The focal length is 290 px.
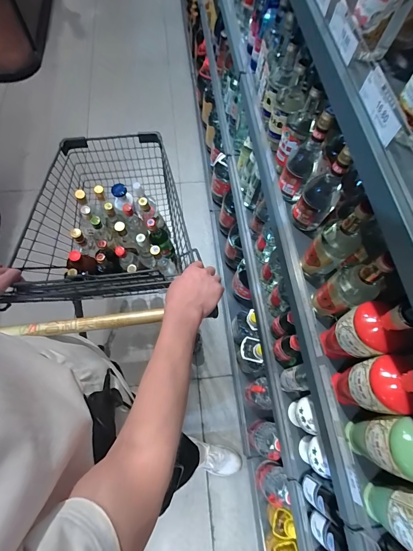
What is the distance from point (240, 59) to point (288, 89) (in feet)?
1.37

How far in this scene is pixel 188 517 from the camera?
1.14m

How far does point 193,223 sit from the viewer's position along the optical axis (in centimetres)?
182.9

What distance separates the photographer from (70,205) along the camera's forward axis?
1.06 m

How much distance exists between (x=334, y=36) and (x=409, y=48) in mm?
126

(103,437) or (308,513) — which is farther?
(308,513)

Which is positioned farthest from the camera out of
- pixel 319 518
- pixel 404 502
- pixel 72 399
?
pixel 319 518

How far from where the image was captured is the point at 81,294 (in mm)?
1014

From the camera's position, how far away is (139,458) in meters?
0.28

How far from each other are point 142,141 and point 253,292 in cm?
69.5

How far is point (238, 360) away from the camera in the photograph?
1232 millimetres

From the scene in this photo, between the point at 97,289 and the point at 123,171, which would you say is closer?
the point at 97,289

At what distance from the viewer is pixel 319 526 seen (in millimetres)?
691

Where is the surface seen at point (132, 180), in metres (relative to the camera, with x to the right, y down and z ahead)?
(-0.310, -0.398, 1.217)

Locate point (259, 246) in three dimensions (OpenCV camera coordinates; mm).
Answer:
(186, -100, 1013)

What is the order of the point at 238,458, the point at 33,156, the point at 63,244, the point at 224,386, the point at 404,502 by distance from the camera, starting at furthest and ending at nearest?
the point at 33,156 > the point at 224,386 > the point at 238,458 > the point at 63,244 > the point at 404,502

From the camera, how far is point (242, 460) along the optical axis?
1.16m

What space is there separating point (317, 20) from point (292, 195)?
1.083ft

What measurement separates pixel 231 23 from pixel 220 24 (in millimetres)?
208

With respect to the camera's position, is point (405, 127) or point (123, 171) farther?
point (123, 171)

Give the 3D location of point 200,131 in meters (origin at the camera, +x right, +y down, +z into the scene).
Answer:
(-0.035, -0.890, 1.788)

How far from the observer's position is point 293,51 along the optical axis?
0.69 meters

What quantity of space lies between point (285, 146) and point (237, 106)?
58.1cm
